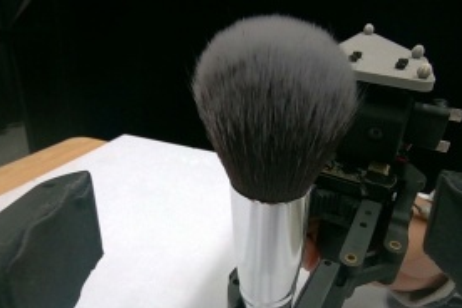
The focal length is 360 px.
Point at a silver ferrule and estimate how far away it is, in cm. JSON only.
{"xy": [266, 251], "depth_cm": 9.4}
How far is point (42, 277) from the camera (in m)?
0.075
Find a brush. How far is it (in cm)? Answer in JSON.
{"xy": [275, 107], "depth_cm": 6.4}
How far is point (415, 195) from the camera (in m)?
0.184
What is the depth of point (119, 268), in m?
0.316
